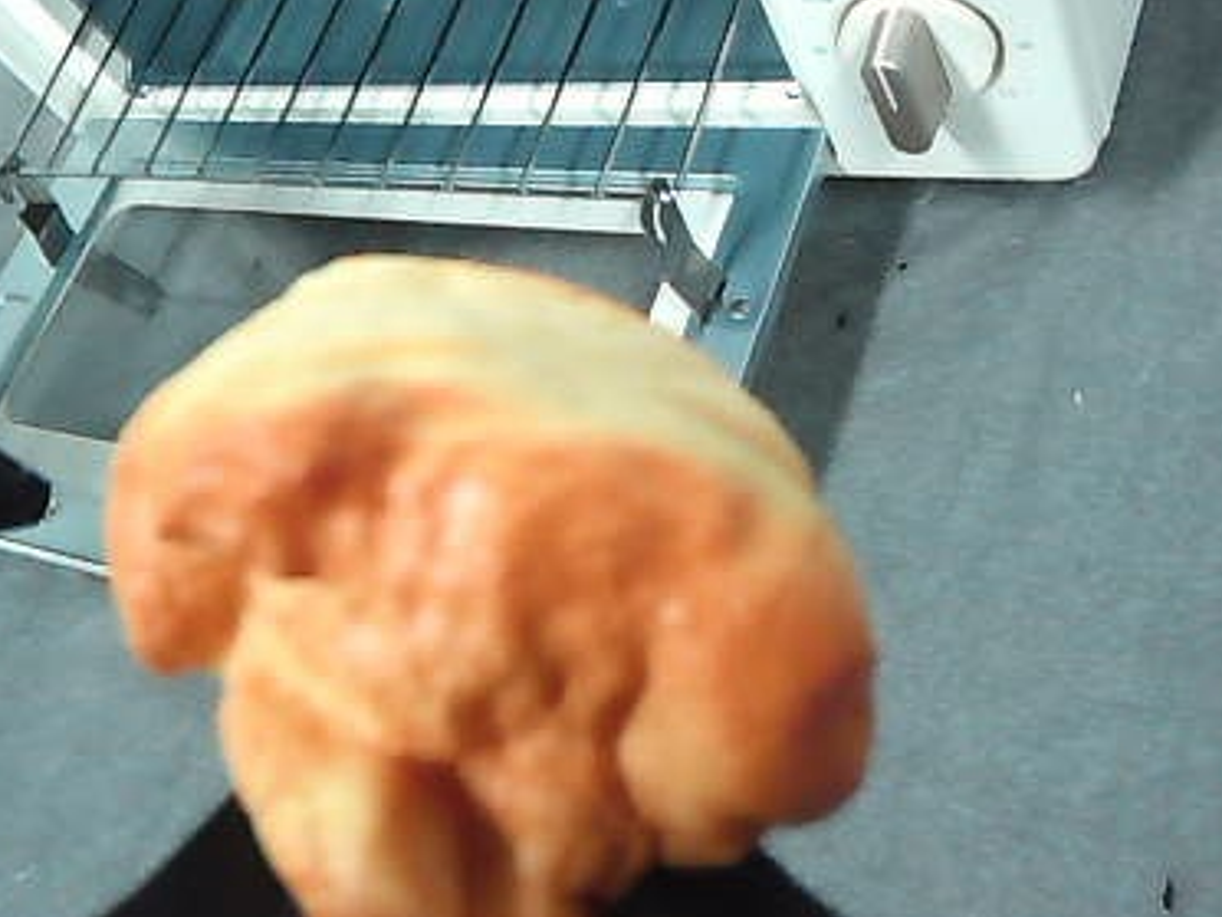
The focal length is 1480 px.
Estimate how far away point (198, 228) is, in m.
0.557
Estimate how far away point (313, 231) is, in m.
0.527
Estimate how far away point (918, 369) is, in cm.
38.9
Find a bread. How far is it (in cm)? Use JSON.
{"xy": [484, 612], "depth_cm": 7.8}
